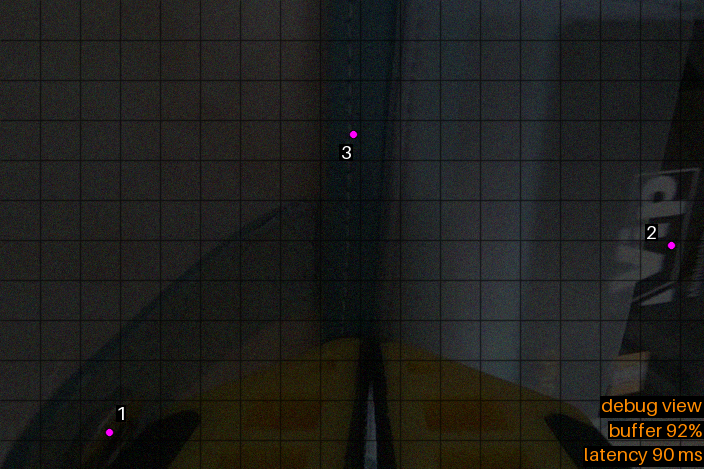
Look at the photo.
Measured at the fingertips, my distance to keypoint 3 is 4.6 centimeters.
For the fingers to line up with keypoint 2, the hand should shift 6.1 centimeters right.
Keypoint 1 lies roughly 5.0 centimeters from the fingertips.
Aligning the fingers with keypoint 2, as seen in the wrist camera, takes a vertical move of 1.8 centimeters up.
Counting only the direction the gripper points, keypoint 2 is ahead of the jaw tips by 1.4 centimeters.
